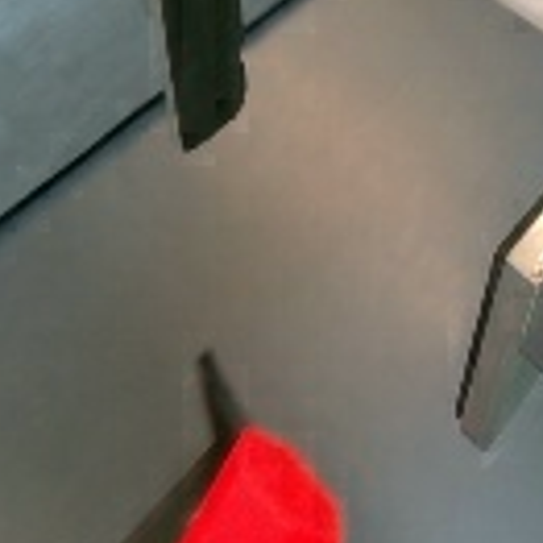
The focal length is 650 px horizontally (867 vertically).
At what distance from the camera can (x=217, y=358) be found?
14.00 inches

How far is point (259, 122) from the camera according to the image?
428 mm

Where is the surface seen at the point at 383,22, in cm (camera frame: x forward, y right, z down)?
(46.7, 7.9, -13.0)

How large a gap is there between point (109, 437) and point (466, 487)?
0.610ft

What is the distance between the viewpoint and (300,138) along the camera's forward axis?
0.421 meters

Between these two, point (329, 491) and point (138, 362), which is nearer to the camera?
point (329, 491)

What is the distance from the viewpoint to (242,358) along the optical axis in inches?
13.98

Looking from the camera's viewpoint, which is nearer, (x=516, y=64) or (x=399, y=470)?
(x=399, y=470)

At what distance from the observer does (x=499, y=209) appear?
0.396 meters

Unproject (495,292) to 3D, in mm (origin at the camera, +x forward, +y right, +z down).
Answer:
(115, 40, 3)

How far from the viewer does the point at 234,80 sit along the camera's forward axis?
6.54 inches

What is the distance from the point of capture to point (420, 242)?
38.7 centimetres

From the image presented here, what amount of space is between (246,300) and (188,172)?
8.0 cm

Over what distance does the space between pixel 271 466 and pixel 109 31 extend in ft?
0.862

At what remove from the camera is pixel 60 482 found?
0.327 m

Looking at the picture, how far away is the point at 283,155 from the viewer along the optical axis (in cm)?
41.6

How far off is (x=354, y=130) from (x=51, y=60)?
7.36 inches

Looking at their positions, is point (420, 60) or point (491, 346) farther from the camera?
point (420, 60)

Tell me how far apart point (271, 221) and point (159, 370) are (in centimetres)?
9.7

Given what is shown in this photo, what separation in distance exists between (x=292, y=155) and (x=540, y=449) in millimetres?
199

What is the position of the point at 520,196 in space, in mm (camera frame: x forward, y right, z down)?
(399, 154, -34)

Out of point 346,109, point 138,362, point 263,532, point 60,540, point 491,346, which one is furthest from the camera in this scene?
point 346,109

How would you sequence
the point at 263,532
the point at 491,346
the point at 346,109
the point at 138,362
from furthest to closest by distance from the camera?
the point at 346,109 → the point at 138,362 → the point at 263,532 → the point at 491,346
